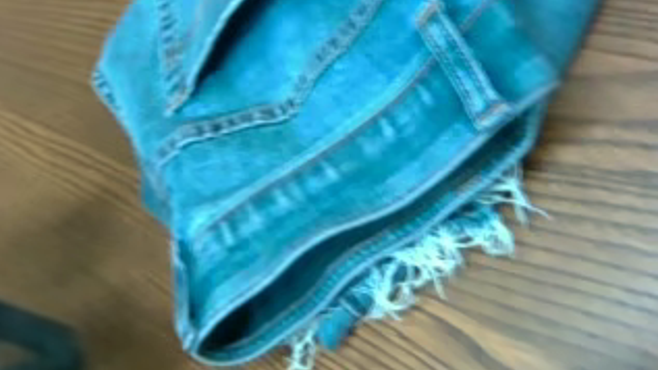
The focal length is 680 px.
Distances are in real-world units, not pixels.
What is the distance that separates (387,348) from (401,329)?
0.011 m

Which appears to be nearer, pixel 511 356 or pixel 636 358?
pixel 636 358

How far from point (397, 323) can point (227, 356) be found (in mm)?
78

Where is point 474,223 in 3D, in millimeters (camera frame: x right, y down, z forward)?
(60, 16, 291)

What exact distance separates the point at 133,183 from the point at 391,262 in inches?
7.87

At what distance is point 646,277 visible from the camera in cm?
26.5

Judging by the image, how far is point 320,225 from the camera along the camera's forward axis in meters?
0.262

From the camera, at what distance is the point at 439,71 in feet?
0.818

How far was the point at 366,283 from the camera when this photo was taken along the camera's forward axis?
29.7cm

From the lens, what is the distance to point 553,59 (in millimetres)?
285

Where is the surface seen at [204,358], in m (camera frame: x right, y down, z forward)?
(-0.054, 0.075, 0.284)

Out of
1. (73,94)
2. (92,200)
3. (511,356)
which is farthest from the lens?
(73,94)

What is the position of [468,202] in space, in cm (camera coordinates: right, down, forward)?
(5.6, 0.8, 28.8)

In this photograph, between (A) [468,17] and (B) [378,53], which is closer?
(A) [468,17]

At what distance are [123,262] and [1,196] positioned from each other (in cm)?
15.7

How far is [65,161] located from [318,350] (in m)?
0.245

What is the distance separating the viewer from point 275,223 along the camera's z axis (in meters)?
0.269

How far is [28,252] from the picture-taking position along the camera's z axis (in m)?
0.461

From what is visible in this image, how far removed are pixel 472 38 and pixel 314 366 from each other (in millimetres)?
171

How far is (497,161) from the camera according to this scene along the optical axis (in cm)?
26.4

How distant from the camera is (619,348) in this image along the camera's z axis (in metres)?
0.263

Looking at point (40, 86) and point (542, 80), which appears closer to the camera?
point (542, 80)

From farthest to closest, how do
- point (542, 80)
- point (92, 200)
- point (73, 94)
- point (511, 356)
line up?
point (73, 94), point (92, 200), point (511, 356), point (542, 80)
